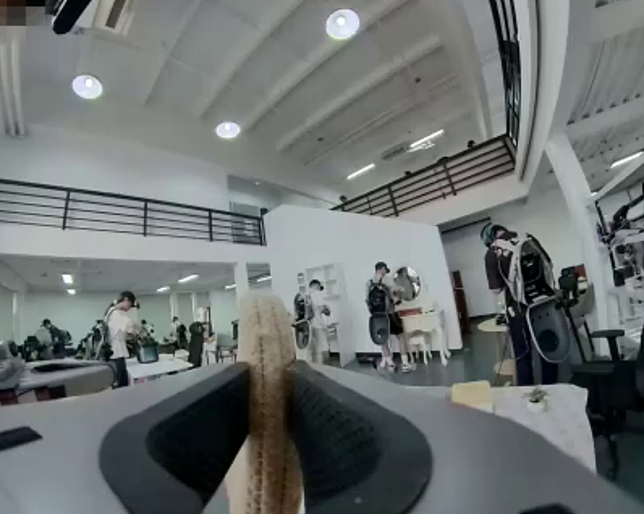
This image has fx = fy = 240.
Q: Please verify whether the lens is less than 1000 centimeters from the spot at pixel (193, 113).
A) Yes
B) No
A: A) Yes
Q: Please verify whether the lens is less than 200 centimeters from the spot at pixel (148, 113).
A) Yes
B) No
A: B) No
Q: Please verify whether the lens is less than 300 centimeters from the spot at pixel (395, 282).
A) Yes
B) No
A: B) No
